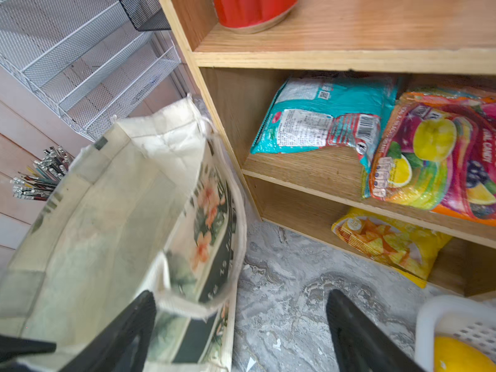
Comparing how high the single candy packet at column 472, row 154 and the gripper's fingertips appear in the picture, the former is higher.
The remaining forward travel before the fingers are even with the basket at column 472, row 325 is 6.7 centimeters.
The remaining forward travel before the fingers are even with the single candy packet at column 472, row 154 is 11.0 centimeters.
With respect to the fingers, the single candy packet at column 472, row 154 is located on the right.
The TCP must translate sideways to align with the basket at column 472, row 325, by 24.3 centimeters right.
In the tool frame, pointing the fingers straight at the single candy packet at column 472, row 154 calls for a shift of 20.7 centimeters right and 2.6 centimeters up.
